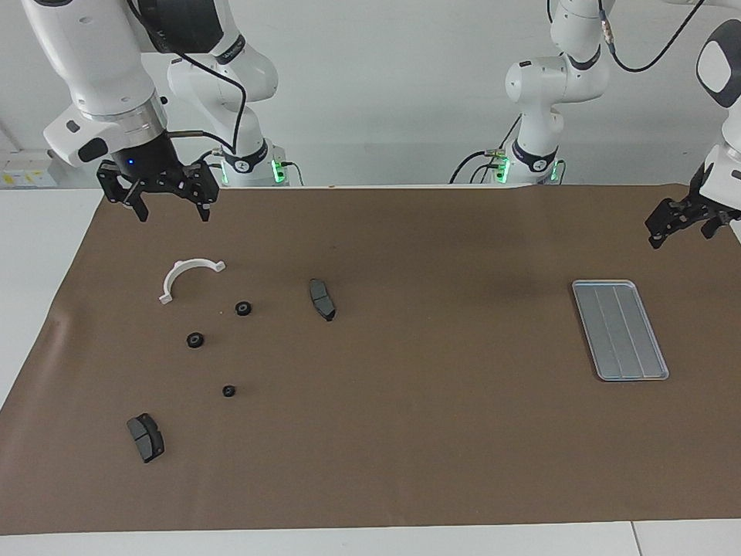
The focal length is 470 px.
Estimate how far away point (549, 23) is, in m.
1.046
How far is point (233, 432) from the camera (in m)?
0.862
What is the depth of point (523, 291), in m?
1.062
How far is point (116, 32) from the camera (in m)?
0.478
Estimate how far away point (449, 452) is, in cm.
84.8
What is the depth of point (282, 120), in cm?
180.3
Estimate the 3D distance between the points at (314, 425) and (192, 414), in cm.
22.8
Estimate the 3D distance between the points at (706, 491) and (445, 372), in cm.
49.1
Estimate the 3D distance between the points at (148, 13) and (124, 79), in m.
0.082
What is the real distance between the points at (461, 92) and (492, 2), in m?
0.315
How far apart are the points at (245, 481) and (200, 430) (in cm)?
13.0
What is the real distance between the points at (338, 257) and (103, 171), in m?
0.549
